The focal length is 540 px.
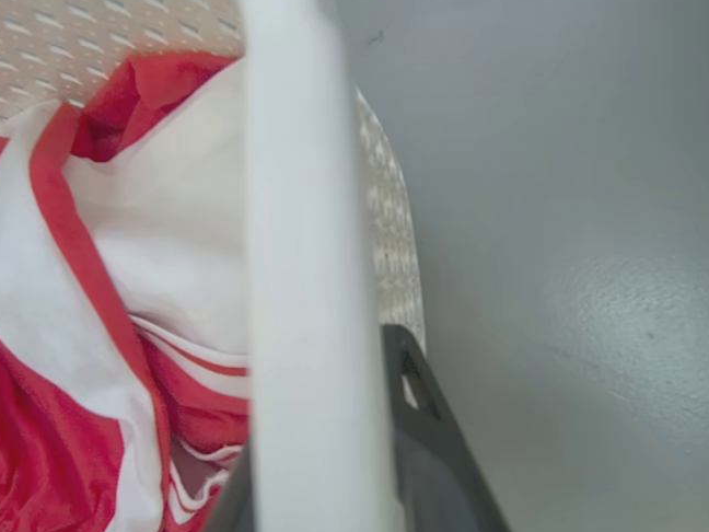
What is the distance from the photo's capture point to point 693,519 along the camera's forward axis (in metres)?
0.188

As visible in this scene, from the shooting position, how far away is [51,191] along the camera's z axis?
15.1cm

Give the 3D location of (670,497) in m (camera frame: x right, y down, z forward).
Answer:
(0.115, 0.084, 0.190)

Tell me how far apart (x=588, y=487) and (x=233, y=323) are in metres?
0.146

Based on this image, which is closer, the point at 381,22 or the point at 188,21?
the point at 188,21

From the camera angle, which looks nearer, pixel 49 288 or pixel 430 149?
pixel 49 288

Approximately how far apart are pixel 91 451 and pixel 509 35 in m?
0.208

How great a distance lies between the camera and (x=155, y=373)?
17.2cm

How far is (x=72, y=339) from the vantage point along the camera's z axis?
157 millimetres

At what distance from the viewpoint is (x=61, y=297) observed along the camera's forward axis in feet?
0.502

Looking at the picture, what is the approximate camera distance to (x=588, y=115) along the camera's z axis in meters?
0.195

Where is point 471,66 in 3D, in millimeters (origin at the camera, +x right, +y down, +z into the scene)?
(44, -75, 205)

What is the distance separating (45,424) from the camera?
168mm

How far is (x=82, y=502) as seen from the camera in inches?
6.53

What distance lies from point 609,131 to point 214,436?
0.567ft

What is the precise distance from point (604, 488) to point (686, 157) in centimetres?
12.3

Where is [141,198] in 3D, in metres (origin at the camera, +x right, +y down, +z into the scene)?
(-0.065, -0.021, 0.161)

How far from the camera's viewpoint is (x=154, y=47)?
15.1 centimetres

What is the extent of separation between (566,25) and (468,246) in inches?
3.38

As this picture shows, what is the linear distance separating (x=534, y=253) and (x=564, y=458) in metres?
0.078
